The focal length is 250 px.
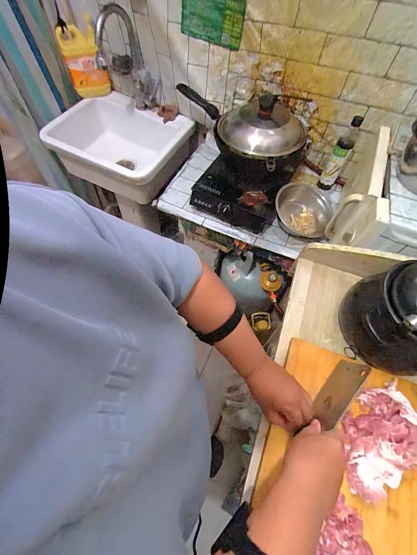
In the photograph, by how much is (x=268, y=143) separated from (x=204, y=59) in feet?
1.307

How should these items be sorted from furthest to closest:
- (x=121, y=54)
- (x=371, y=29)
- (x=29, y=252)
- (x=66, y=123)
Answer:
1. (x=66, y=123)
2. (x=121, y=54)
3. (x=371, y=29)
4. (x=29, y=252)

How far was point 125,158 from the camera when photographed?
4.012 feet

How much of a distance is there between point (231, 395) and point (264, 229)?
22.42 inches

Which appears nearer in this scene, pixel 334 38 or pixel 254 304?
pixel 334 38

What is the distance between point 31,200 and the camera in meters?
0.215

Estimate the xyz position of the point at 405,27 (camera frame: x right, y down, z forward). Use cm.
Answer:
(49.5, -62.9, 63.9)

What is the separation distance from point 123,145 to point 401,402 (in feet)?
4.422

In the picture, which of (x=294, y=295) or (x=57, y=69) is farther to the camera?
(x=57, y=69)

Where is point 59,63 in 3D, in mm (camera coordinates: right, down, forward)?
(-571, -819, 972)

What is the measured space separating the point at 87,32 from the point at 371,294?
1286 mm

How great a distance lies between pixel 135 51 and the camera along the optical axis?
36.51 inches

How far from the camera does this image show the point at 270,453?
0.439 meters

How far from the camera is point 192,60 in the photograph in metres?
0.871

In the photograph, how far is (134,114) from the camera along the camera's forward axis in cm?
109.8

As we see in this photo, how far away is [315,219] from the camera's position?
0.886 meters

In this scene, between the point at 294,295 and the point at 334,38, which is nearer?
the point at 294,295

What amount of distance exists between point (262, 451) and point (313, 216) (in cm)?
73.8

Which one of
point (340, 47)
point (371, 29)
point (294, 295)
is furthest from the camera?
point (340, 47)

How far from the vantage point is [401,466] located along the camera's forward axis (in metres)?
0.407

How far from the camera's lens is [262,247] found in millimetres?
861

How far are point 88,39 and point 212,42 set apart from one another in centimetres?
47.3

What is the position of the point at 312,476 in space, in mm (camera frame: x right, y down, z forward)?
(131, 251, 321)
